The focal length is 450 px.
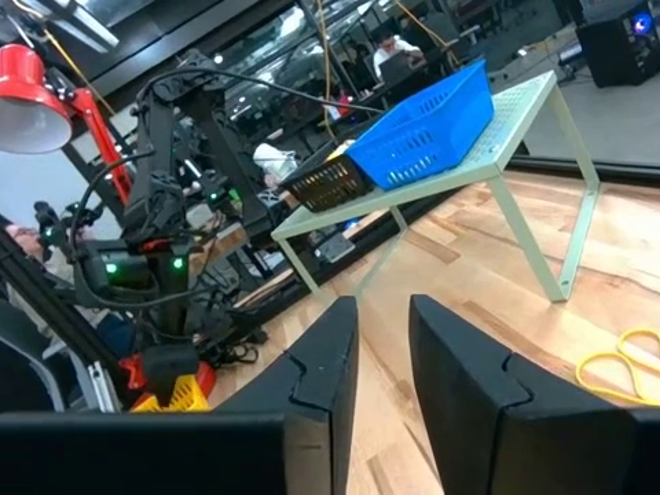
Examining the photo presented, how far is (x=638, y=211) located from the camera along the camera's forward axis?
1.476 feet

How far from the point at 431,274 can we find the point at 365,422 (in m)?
0.233

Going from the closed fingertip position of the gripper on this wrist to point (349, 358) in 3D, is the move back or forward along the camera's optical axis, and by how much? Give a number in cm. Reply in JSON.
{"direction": "back", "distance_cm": 3.2}

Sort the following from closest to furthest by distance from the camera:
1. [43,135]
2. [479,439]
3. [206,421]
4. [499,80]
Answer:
[206,421], [479,439], [43,135], [499,80]

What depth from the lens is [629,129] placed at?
261.3 cm

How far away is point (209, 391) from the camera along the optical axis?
666mm

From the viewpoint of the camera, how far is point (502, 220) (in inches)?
23.62

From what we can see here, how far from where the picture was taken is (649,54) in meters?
2.974

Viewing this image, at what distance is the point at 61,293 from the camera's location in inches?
27.51

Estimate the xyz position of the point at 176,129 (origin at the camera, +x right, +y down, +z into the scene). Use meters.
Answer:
(-0.224, -0.173, 0.669)

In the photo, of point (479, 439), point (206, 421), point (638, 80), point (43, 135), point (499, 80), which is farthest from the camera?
point (499, 80)

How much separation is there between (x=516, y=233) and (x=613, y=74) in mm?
3635

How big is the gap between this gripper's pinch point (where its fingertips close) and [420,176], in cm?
33.6

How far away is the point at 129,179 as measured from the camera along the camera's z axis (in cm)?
72.4

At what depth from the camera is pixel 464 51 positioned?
3.906m

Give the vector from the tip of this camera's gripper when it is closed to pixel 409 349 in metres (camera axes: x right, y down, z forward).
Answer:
(0.070, 0.092, 0.372)

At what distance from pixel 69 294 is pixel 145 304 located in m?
0.262

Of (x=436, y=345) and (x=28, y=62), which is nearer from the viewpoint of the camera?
(x=436, y=345)

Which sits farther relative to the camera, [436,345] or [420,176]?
[420,176]

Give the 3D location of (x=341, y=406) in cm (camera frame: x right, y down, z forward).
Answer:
(0.2, 2.4, 6.8)

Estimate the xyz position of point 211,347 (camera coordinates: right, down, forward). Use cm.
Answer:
(-19.8, 16.7, 76.0)

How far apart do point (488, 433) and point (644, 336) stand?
0.344m

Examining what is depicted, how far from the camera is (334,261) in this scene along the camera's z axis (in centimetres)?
77.1

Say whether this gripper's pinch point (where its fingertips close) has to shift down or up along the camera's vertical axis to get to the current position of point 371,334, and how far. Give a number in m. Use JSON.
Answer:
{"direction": "down", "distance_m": 0.089}

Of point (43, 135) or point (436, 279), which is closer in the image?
point (436, 279)

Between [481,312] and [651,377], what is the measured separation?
177 millimetres

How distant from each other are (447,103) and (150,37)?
12.778 feet
